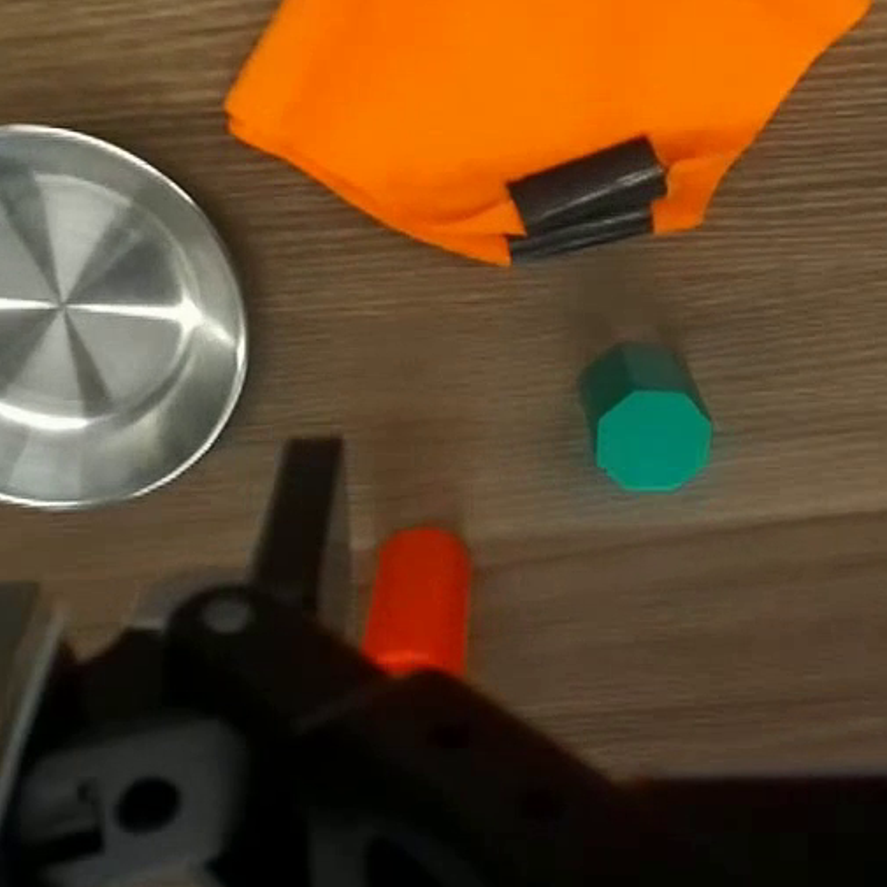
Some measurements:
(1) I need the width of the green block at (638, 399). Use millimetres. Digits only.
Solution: 38
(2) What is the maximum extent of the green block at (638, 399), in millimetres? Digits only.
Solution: 54
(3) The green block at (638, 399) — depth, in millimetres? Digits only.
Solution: 434
